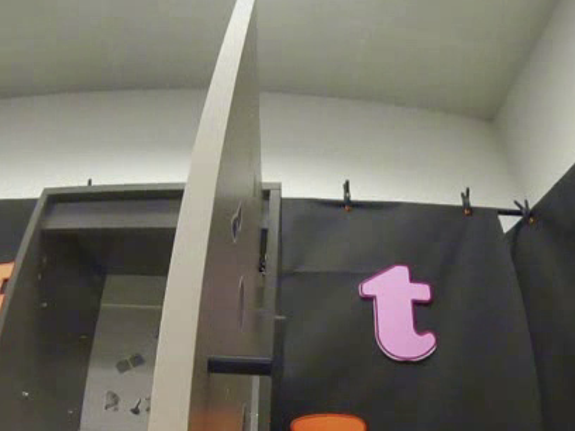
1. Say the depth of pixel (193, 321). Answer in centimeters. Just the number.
17.0
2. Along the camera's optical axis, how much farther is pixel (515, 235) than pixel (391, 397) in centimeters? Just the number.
33.3
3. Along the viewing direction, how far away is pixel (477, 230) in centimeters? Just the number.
108.7
